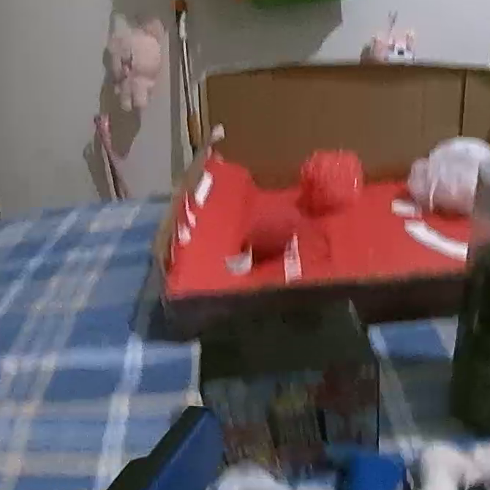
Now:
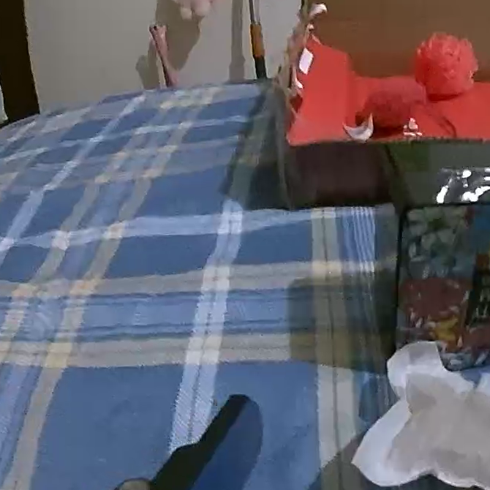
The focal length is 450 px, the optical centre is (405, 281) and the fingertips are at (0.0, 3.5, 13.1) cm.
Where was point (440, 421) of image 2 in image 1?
out of view
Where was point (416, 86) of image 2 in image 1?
[293, 212]
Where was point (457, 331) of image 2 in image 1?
[272, 455]
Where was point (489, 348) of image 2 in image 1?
[305, 463]
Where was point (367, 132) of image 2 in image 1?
[246, 261]
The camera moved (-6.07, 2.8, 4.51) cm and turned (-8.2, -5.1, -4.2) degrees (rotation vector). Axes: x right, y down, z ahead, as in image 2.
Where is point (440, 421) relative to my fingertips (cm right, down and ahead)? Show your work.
Match in image 1: out of view, so can't triangulate
Depth ≈ 12.2 cm
Right of the camera = (x - centre x) · depth / focal length = (440 - 405) · 12.2 / 450 = 0.9 cm
Down from the camera = (y - centre y) · depth / focal length = (421 - 281) · 12.2 / 450 = 3.8 cm
From the fingertips = (right, down, depth) - fingertips = (0.9, 3.8, 12.2) - (0.0, 3.5, 13.1) = (0.9, 0.3, -0.9) cm
Is that point where the fingertips would close? yes
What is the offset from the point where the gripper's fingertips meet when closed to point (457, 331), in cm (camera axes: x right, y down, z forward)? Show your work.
Match in image 1: (272, 455)
Lens distortion: too large to triangulate
Depth ≈ 14.0 cm
Right of the camera = (x - centre x) · depth / focal length = (457 - 405) · 14.0 / 450 = 1.6 cm
Down from the camera = (y - centre y) · depth / focal length = (331 - 281) · 14.0 / 450 = 1.6 cm
From the fingertips = (right, down, depth) - fingertips = (1.6, 1.6, 14.0) - (0.0, 3.5, 13.1) = (1.6, -1.9, 0.9) cm
Is that point where the fingertips would close? maybe
